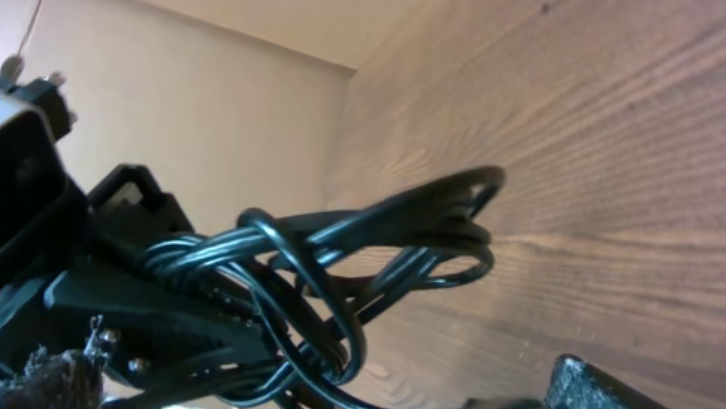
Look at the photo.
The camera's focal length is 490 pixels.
The depth of the surface at x=139, y=76 exceeds that of the surface at x=217, y=327 by 32.8 inches.
Seen from the camera, of the surface at x=242, y=148 and the surface at x=53, y=114 the further one is the surface at x=242, y=148.
The surface at x=332, y=61 and the surface at x=696, y=291 differ in depth, and the closer of them is the surface at x=696, y=291.
The 3D distance between the surface at x=242, y=148 and the surface at x=139, y=76 comes to 10.4 inches.
